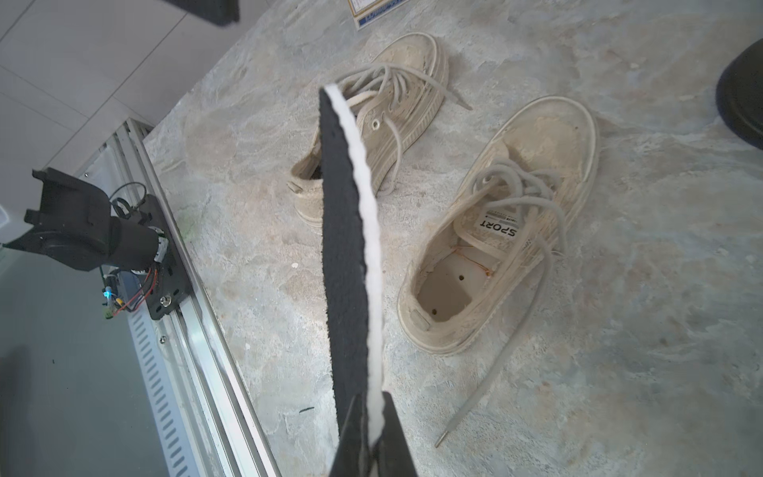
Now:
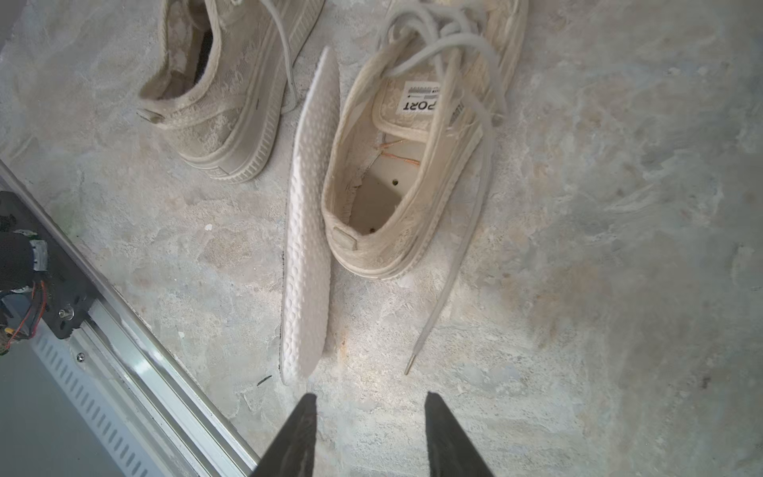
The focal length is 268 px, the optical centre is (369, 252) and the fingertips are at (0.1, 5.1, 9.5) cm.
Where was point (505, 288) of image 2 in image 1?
[542, 395]
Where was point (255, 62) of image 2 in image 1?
[372, 162]
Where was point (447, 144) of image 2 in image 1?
[513, 267]
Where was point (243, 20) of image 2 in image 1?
[374, 137]
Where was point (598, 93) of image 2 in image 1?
[650, 251]
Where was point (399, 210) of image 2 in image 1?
[467, 309]
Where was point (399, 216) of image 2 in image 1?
[467, 314]
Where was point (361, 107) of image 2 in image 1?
[450, 222]
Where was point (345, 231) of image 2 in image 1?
[423, 315]
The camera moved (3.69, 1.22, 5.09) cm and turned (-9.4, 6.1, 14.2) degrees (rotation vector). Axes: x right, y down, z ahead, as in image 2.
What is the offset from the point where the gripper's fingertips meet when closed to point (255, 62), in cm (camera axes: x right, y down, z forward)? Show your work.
In image 1: (372, 162)
Lens distortion: small
Without the rotation = (372, 162) rotated by (9.4, -6.1, -14.2) degrees = (313, 115)
Disparity in x = 313 - 255 = 58 px
Pixels from centre = 313 - 369 = -56 px
Depth = (focal length × move right - pixels from centre × move ahead) / disparity = (268 × 3.69 - (-56) × 5.09) / 58 = (988.92 - (-285.04)) / 58 = 1273.96 / 58 = 22.0 cm
Right of the camera ≈ -9.4 cm
Down from the camera ≈ -14.6 cm
Offset = (right, down, depth) - fingertips = (-9.4, -14.6, 22.0) - (0.1, 5.1, 9.5) = (-9.5, -19.7, 12.5) cm
Between the fingers? no
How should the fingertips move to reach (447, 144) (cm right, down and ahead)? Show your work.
In image 1: (513, 267)
Lens distortion: small, but non-square pixels can throw off triangulation
Depth ≈ 16.4 cm
Right of the camera ≈ 4.8 cm
Down from the camera ≈ -6.2 cm
Offset = (right, down, depth) - fingertips = (4.8, -6.2, 16.4) - (0.1, 5.1, 9.5) = (4.7, -11.3, 6.9) cm
Between the fingers? no
